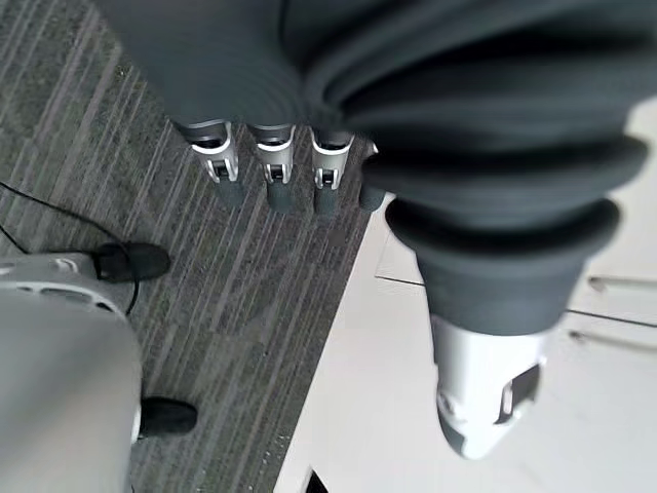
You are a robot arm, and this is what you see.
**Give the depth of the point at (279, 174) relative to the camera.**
The depth is 15.8cm.

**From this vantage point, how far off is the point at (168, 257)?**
Close to 61.0cm.

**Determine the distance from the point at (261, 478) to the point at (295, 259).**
Best guess: 51.3cm.

